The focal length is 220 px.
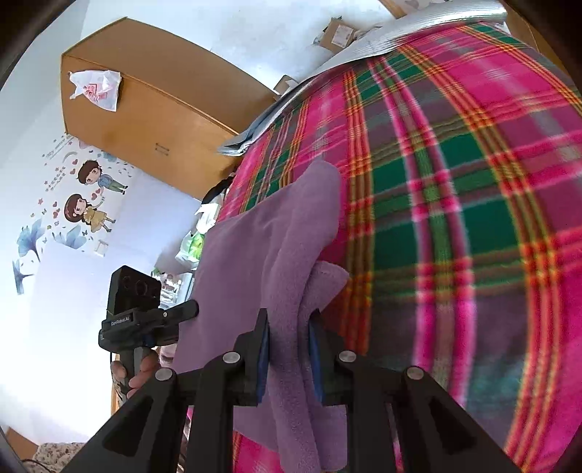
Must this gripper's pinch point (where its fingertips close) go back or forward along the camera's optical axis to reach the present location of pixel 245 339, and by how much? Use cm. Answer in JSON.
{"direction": "back", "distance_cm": 3.1}

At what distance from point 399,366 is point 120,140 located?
1690mm

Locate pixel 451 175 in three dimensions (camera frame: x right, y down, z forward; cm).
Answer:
(12.7, -6.2, 13.1)

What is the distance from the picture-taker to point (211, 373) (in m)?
0.069

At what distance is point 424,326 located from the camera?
4.54 inches

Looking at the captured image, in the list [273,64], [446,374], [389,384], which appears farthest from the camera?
[273,64]

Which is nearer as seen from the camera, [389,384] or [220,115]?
[389,384]

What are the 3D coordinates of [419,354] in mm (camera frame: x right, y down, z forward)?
(80, 60, 110)

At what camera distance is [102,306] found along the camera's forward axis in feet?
3.511

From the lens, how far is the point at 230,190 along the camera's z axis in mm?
576

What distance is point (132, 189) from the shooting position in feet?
4.245

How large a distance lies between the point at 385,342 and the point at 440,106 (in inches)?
9.18

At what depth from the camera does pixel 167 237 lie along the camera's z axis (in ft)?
4.779

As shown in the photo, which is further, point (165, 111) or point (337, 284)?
point (165, 111)

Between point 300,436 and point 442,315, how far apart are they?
10.7cm

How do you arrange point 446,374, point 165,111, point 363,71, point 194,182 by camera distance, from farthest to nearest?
point 194,182, point 165,111, point 363,71, point 446,374

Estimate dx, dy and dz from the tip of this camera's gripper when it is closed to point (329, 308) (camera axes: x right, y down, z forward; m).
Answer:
(0.033, 0.007, 0.052)

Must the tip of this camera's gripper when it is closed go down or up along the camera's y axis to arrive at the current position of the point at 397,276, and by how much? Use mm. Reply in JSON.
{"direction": "up", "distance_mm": 22}

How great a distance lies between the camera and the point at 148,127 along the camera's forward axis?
0.915 metres

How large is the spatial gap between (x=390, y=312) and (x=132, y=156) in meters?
1.720

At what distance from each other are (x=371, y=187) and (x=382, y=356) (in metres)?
0.149

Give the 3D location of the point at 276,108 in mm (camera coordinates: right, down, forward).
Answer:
(-33, -400, 516)

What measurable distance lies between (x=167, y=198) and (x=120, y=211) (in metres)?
0.380

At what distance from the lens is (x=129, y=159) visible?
3.927 ft

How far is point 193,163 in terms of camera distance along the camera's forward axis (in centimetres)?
120.7

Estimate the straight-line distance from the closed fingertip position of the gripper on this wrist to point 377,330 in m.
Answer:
0.063

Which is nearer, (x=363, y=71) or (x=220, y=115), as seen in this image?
(x=363, y=71)
